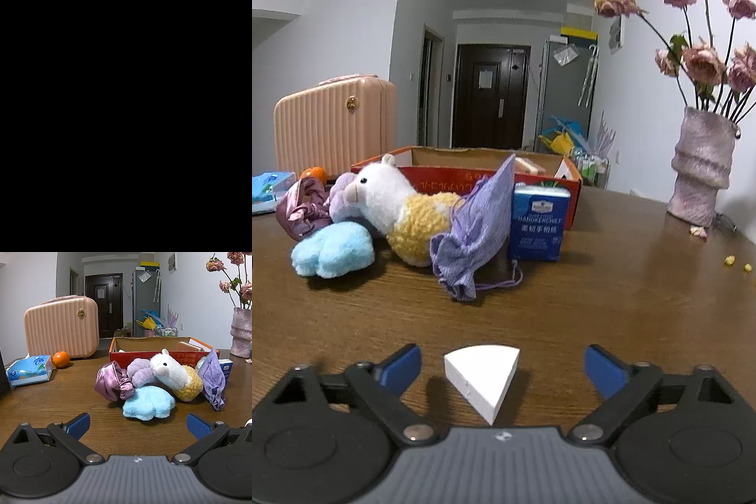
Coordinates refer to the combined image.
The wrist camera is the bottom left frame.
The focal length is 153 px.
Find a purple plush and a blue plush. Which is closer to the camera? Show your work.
Purple plush: pixel (139, 373), depth ≈ 28.5 cm
Blue plush: pixel (149, 402), depth ≈ 25.2 cm
Depths: 25.2 < 28.5
Closer to the camera: blue plush
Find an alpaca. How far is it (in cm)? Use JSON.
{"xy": [177, 377], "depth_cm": 27.2}
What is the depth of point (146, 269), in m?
2.567
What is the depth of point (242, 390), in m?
0.346
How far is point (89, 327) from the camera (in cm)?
51.2
